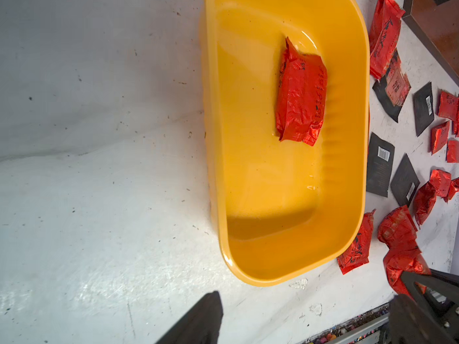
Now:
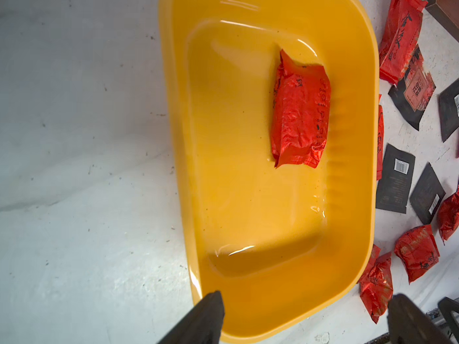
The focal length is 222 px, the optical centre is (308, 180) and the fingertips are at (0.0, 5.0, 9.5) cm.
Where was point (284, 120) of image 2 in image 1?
[289, 97]
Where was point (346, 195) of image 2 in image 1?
[340, 170]
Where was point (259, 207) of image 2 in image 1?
[265, 177]
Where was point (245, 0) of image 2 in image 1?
out of view
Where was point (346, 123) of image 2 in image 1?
[340, 106]
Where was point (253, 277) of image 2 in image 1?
[259, 242]
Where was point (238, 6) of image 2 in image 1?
out of view
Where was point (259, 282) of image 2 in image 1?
[265, 245]
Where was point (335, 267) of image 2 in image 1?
[329, 234]
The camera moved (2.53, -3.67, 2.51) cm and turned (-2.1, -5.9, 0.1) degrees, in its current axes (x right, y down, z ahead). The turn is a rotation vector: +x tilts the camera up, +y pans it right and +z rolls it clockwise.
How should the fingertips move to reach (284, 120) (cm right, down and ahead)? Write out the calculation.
In image 1: (289, 97)
Lens distortion: small, but non-square pixels can throw off triangulation
Depth by eye ≈ 19.8 cm
Right of the camera ≈ -2.2 cm
Down from the camera ≈ -5.0 cm
Offset = (right, down, depth) - fingertips = (-2.2, -5.0, 19.8) - (0.0, 5.0, 9.5) = (-2.2, -10.0, 10.3) cm
Would closing now pinch that exact spot? no
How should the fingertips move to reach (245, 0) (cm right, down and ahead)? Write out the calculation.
In image 1: out of view, so can't triangulate
Depth by eye ≈ 16.7 cm
Right of the camera ≈ -4.7 cm
Down from the camera ≈ -12.7 cm
Offset = (right, down, depth) - fingertips = (-4.7, -12.7, 16.7) - (0.0, 5.0, 9.5) = (-4.7, -17.7, 7.2) cm
Would closing now pinch that exact spot? no
